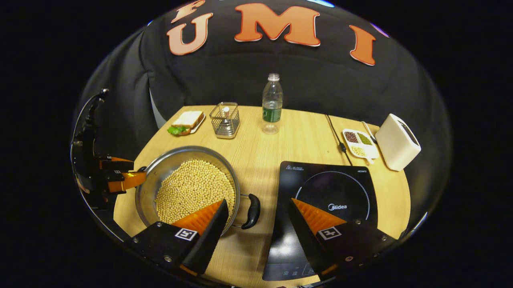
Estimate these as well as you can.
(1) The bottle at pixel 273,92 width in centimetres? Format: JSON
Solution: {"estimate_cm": 5.9}
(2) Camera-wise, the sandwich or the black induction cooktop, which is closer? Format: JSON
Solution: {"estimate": "black induction cooktop"}
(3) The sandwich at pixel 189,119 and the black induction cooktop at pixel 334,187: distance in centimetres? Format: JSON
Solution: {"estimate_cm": 55.3}
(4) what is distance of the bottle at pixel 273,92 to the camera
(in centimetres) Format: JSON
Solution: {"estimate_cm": 33.5}
